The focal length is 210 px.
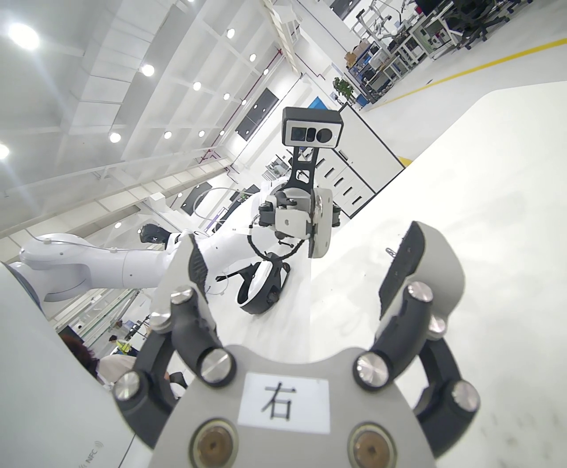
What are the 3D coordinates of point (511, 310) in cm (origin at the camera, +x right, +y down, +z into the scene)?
(20.4, 8.2, 17.7)

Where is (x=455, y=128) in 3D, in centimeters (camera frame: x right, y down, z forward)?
(37.7, -21.0, 45.9)

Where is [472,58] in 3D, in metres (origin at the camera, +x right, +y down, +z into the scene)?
(2.725, -2.407, 2.856)

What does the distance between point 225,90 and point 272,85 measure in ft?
5.056

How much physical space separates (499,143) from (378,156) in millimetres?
2014

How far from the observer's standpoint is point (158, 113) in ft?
13.567

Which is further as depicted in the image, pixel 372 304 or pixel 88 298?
pixel 88 298

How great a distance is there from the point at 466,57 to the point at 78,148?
6.507 meters

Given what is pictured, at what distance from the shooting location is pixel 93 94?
2797 mm

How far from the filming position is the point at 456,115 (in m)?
2.206

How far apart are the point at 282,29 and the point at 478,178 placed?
6.531 m

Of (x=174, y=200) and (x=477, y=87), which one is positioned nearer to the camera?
(x=477, y=87)

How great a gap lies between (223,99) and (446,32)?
5045mm

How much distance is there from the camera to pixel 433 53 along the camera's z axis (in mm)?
4555

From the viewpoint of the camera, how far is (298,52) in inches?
231.57

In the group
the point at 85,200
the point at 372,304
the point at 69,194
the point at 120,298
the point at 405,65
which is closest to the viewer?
the point at 372,304

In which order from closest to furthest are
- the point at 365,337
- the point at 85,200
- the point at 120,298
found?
the point at 365,337, the point at 85,200, the point at 120,298

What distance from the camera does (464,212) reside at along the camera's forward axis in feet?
0.975

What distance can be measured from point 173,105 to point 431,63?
19.272 feet

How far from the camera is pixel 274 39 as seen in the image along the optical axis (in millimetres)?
5648

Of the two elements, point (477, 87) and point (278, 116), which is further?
point (278, 116)

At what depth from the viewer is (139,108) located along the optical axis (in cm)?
369.0

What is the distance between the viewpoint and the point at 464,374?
175mm
